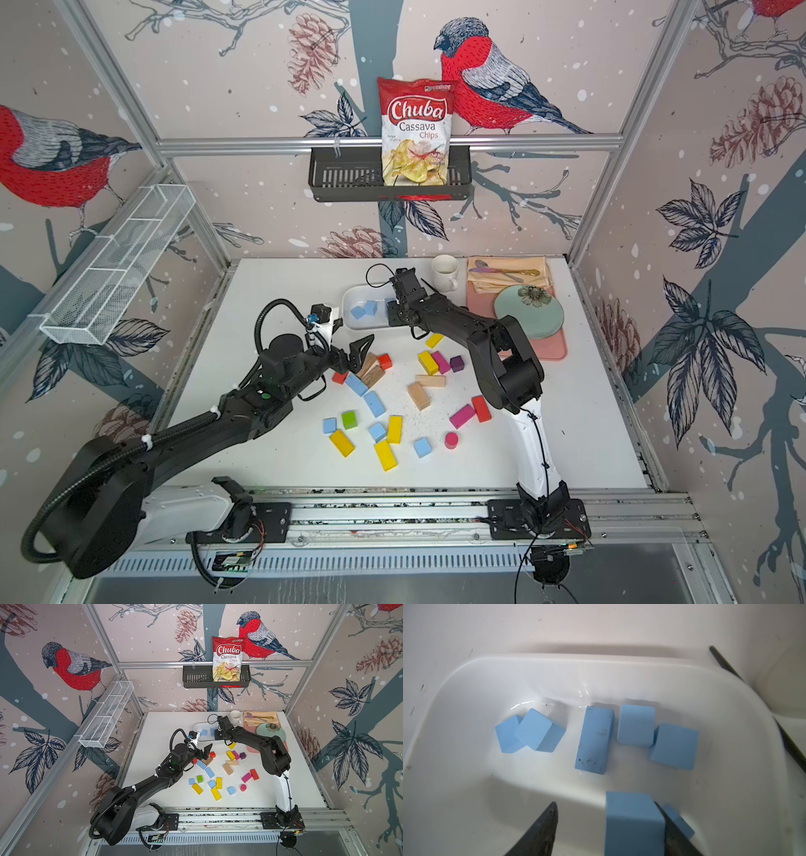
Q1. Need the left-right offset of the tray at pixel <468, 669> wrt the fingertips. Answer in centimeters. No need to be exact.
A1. Roughly 11 cm to the left for the tray at pixel <468, 669>.

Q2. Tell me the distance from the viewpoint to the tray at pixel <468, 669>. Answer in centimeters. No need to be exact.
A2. Roughly 12 cm.

